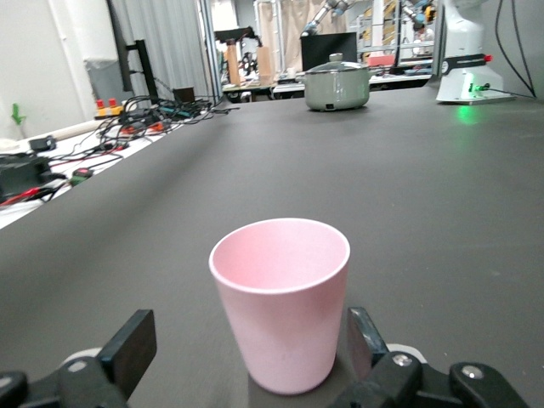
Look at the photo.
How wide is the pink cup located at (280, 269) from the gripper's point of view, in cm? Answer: 6.2
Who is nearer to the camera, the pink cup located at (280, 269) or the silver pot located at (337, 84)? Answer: pink cup
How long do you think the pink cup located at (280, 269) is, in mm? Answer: 100
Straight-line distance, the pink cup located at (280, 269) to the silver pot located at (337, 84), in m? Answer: 1.068
